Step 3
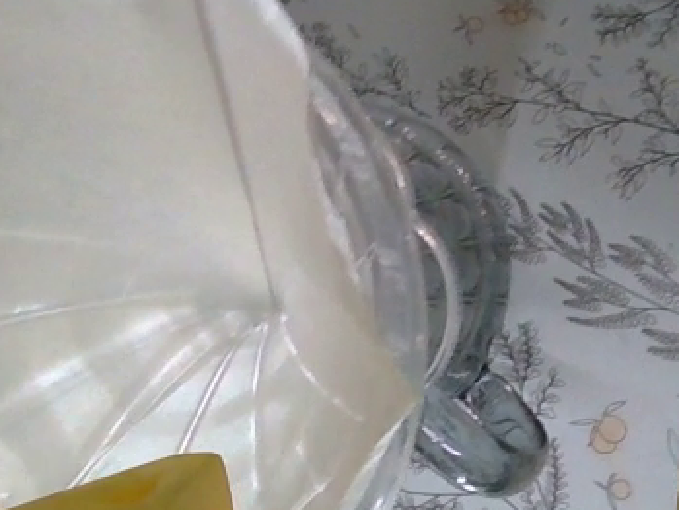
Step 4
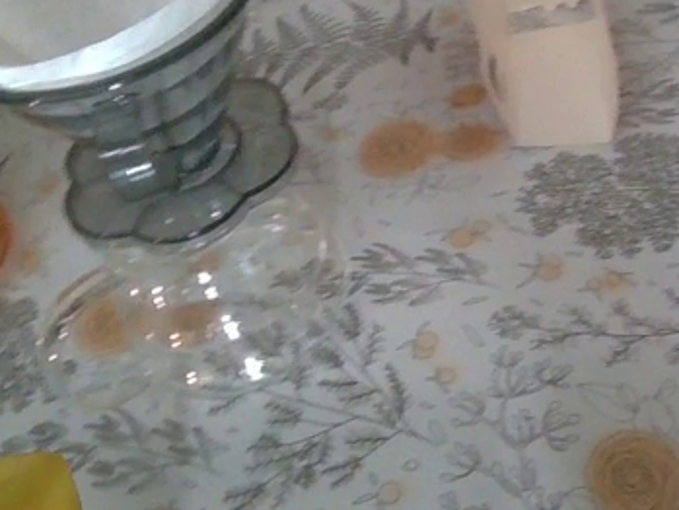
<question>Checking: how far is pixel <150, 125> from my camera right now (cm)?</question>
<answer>Roughly 25.3 cm</answer>
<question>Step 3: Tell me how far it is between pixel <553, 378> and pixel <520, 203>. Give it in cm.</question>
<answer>Roughly 6.1 cm</answer>
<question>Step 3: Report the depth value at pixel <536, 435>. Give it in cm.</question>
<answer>Roughly 25.7 cm</answer>
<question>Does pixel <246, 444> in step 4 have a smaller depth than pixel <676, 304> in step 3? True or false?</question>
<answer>False</answer>
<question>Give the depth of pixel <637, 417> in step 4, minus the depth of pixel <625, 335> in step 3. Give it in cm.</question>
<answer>5.0 cm</answer>
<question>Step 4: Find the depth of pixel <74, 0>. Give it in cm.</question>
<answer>Roughly 27.9 cm</answer>
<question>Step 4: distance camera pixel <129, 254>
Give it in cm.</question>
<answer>Roughly 29.7 cm</answer>
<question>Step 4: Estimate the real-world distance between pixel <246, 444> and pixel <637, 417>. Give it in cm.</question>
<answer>Roughly 16.5 cm</answer>
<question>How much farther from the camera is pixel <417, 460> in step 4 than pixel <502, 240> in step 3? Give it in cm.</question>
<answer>5.6 cm</answer>
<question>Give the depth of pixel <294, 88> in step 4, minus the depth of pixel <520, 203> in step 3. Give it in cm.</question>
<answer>22.7 cm</answer>
